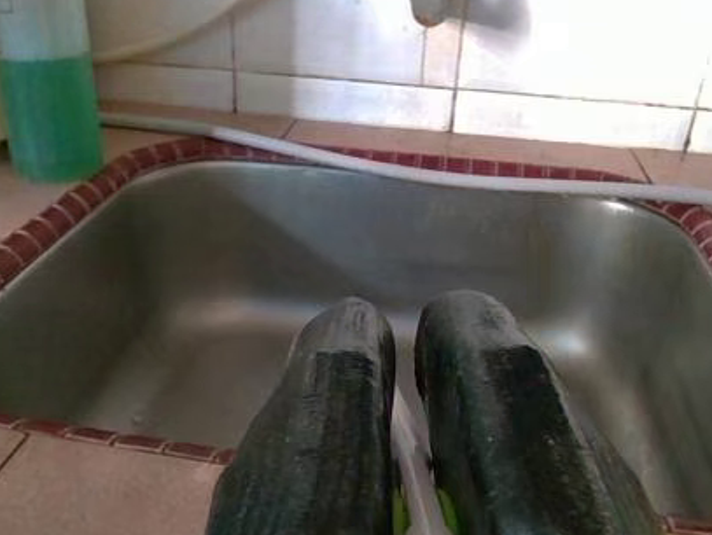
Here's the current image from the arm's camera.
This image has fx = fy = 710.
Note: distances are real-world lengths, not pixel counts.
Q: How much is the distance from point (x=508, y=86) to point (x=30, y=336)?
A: 41.5 centimetres
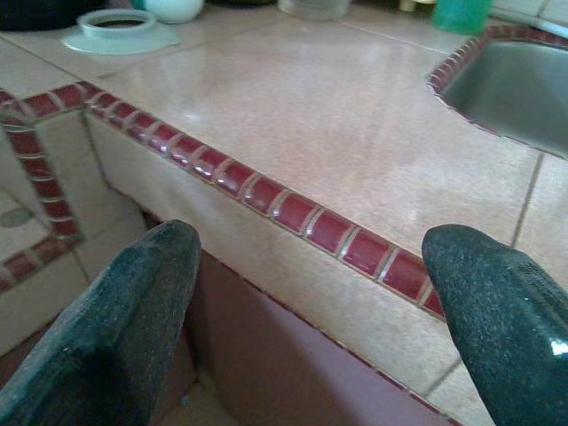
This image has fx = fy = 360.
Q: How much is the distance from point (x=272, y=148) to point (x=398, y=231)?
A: 9.9 centimetres
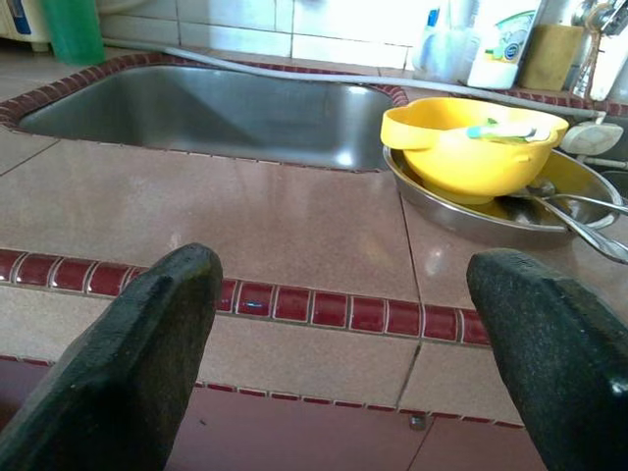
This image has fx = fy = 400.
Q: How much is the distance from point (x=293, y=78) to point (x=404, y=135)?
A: 38.4 centimetres
